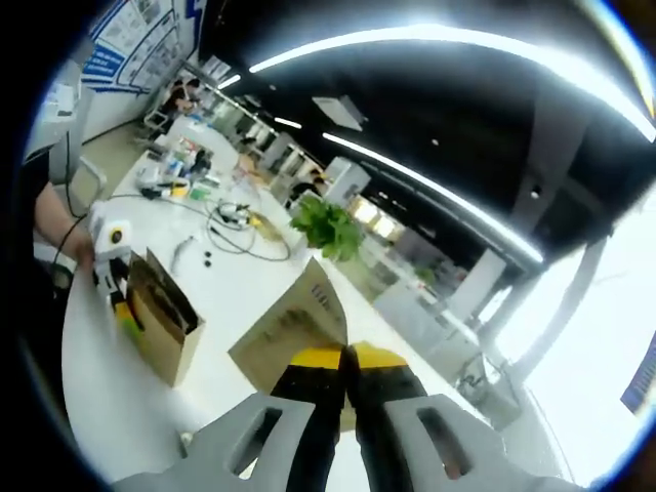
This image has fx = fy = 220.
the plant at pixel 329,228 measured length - 11.9 inches
